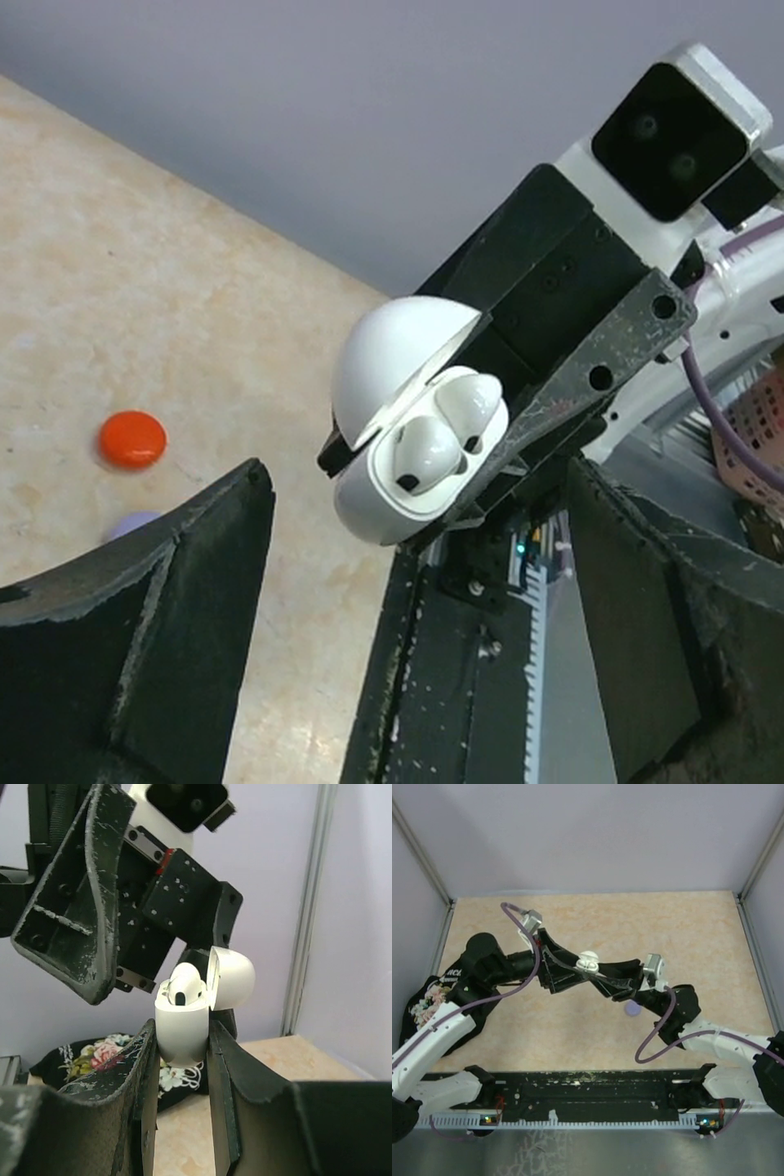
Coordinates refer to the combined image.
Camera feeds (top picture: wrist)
Next: overall length of the lid at column 384, row 349.
Answer:
About 3.4 centimeters
I'm about to grab the lid at column 384, row 349. How wide is it?
Answer:
About 1.9 centimeters
Find the distance between the lid at column 384, row 349 and the camera.
Answer:
About 12.2 centimeters
Could you tell me how far apart the lid at column 384, row 349 and the red disc at column 132, row 438 really are?
Answer:
About 42.3 centimeters
